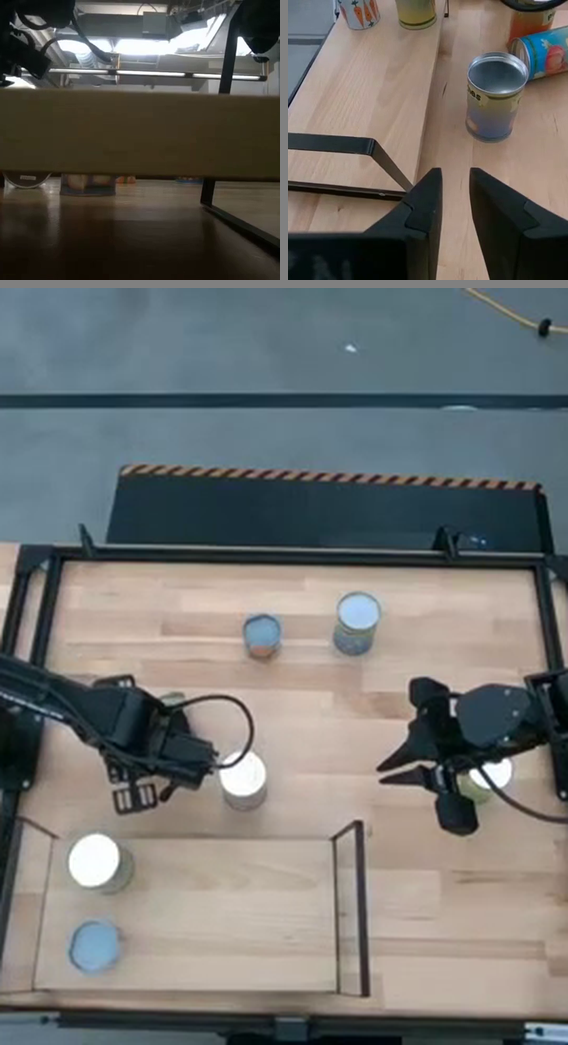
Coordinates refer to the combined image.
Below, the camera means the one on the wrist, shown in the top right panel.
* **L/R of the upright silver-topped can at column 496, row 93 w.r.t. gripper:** right
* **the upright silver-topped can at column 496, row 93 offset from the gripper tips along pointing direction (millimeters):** 173
